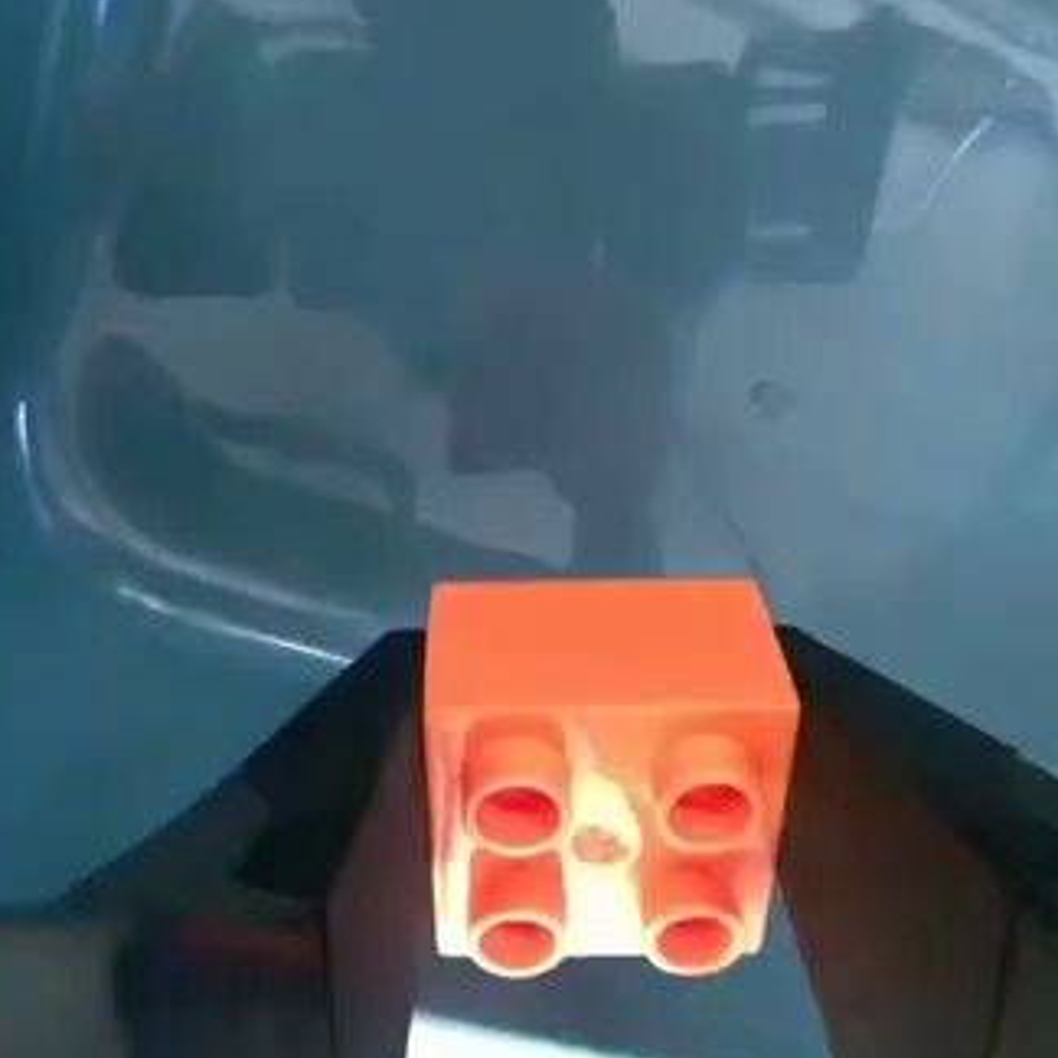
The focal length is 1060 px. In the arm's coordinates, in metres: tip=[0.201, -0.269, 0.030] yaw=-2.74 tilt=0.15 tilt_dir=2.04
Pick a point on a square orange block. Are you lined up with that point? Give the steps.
Square orange block: at (605, 775)
Where the gripper would land: (578, 688)
Offset right in the image ~ 0.000 m
Offset up in the image ~ 0.005 m (measured in the arm's xy plane; from this camera angle, the point appears below the landing spot)
Image right, in the arm's axes = (cos(yaw), sin(yaw)) = (cos(-2.74), sin(-2.74)) = (-0.920, -0.391)
Image up, in the arm's axes = (-sin(yaw), cos(yaw)) = (0.391, -0.920)
Move = offset right * image right + offset up * image up = 0.000 * (-0.920, -0.391) + 0.005 * (0.391, -0.920) = (0.002, -0.005) m
New position = tip + move = (0.201, -0.269) + (0.002, -0.005) = (0.203, -0.274) m
Distance to move = sqrt(0.002**2 + (-0.005)**2) = 0.005 m
Lined up (within 0.02 m)? 0.005 < 0.02, so yes
